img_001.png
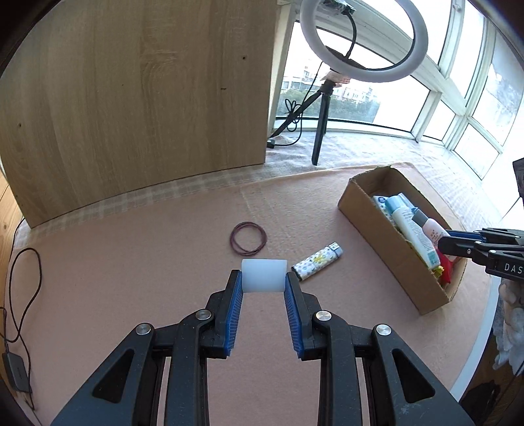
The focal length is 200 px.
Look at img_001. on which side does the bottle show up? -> right
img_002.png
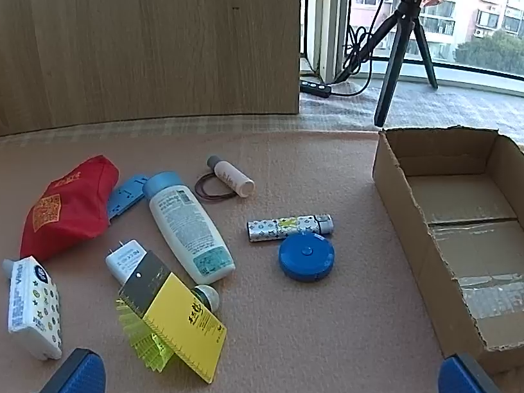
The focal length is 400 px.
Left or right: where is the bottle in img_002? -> left
